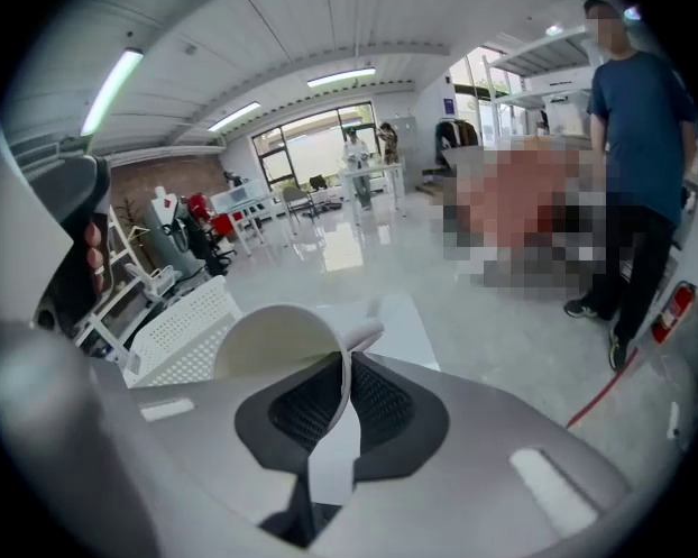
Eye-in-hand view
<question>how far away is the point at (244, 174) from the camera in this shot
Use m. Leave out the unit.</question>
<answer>4.05</answer>
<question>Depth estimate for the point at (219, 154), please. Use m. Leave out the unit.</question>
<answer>3.52</answer>
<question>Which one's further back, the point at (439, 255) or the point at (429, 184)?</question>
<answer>point at (429, 184)</answer>
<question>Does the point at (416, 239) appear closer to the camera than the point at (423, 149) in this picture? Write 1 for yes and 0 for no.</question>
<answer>1</answer>
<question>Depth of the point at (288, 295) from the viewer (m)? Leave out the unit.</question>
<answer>1.45</answer>
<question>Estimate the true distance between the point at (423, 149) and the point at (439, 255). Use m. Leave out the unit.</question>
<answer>4.05</answer>
